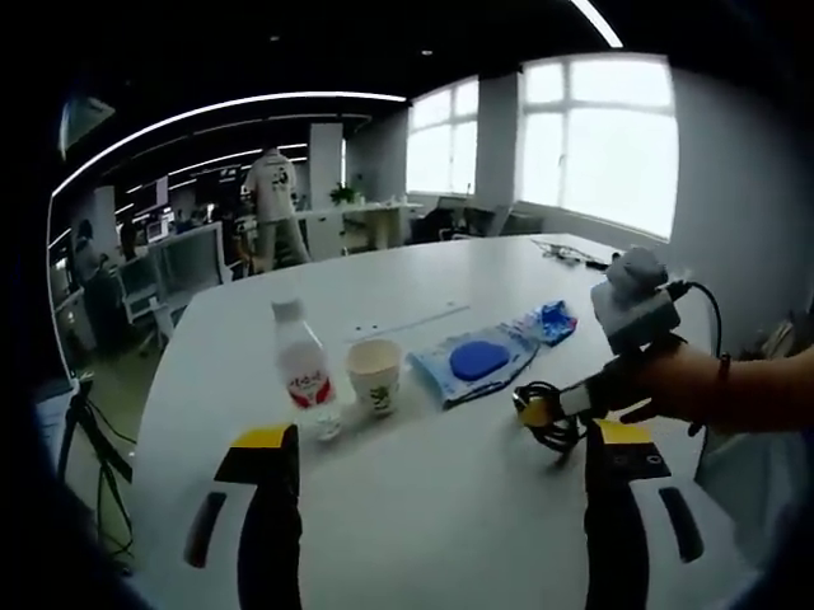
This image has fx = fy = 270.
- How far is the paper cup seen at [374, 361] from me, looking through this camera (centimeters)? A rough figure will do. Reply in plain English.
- From the viewpoint of this photo, the paper cup seen at [374, 361] is 32 cm away.
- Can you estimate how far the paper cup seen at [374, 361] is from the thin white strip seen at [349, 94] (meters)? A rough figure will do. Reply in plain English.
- The Euclidean distance from the thin white strip seen at [349, 94] to the paper cup seen at [374, 361] measures 4.27 m.
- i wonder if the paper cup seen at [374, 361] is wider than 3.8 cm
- Yes.
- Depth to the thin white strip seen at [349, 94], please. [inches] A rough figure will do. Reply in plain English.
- Measured from the camera, the thin white strip seen at [349, 94] is 111 in away.
